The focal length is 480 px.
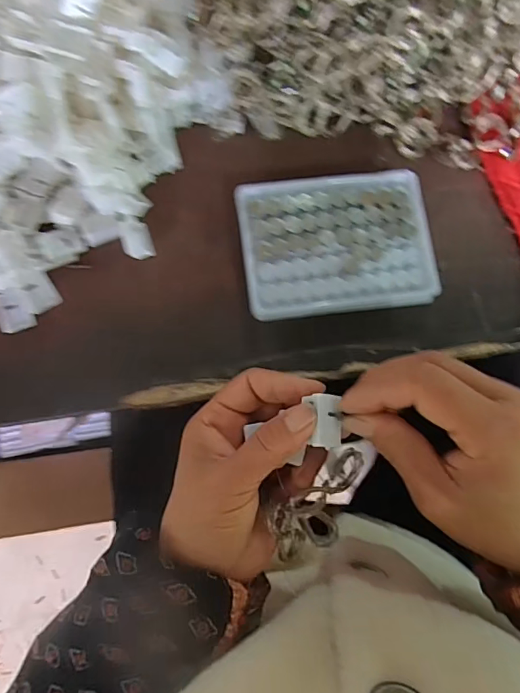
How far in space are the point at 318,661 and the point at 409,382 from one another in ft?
0.456

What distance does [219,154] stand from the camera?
37.1 cm

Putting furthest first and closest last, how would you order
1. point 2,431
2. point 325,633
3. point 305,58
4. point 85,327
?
point 2,431 → point 85,327 → point 305,58 → point 325,633

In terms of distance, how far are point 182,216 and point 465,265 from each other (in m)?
0.218

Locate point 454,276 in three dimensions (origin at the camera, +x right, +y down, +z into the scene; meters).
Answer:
(0.148, -0.053, 0.368)

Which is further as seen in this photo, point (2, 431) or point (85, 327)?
point (2, 431)

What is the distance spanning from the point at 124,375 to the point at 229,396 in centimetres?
11.0

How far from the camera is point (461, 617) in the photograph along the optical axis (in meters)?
0.234

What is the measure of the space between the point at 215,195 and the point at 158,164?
4.7 centimetres

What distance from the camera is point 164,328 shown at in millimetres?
356

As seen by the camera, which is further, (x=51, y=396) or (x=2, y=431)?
(x=2, y=431)

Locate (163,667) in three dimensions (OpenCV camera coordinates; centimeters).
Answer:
(-4.9, 16.2, 24.4)

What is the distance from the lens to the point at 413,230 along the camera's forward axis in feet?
1.139

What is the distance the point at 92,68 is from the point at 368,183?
200mm

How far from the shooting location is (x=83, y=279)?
347 mm

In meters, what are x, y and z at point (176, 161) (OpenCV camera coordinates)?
(-0.063, -0.139, 0.363)

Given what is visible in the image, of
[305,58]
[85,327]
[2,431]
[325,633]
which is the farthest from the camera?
[2,431]

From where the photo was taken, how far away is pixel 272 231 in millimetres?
340

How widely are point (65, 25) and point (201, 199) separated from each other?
0.133 m

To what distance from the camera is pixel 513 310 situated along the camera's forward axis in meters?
0.359

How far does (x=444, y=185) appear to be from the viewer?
1.244ft

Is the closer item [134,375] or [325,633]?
[325,633]

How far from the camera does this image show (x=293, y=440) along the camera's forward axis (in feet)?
0.784
